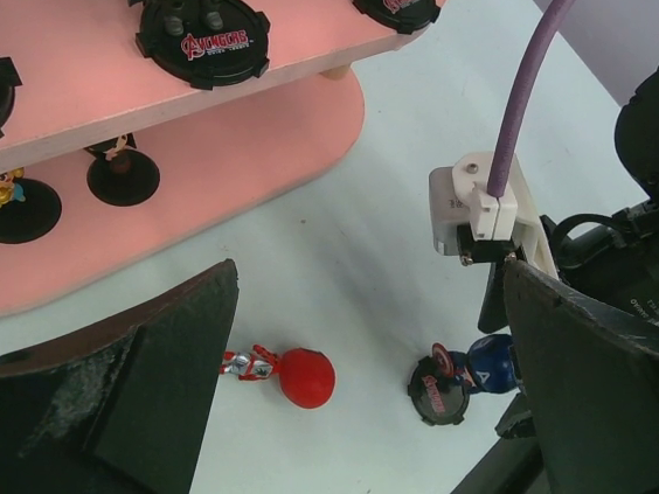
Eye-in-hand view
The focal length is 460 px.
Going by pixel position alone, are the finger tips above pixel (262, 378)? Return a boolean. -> True
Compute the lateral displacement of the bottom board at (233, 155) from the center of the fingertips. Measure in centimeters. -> left 11.2
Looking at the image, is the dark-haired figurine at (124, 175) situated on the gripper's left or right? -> left
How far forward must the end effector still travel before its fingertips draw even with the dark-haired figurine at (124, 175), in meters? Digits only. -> 0.150
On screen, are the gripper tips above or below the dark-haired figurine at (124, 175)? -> Below
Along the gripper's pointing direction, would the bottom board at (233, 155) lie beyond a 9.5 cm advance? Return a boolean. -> True
